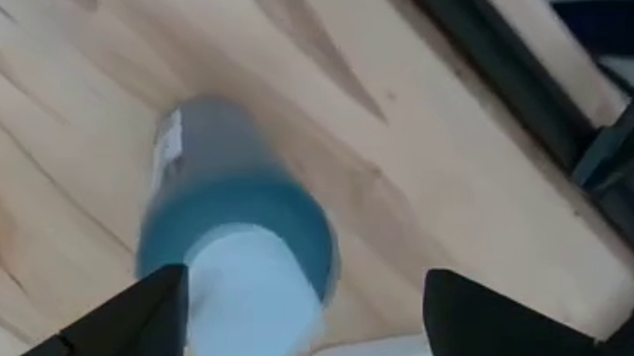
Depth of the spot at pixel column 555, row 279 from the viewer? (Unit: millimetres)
329 millimetres
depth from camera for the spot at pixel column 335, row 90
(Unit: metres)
0.273 metres
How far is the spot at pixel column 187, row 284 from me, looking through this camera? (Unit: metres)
0.111 metres
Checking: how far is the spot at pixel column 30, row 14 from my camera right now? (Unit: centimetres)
23.3 centimetres
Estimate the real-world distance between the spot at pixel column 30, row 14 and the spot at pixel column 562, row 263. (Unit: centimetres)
29.6 centimetres
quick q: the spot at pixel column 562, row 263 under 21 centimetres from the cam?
no
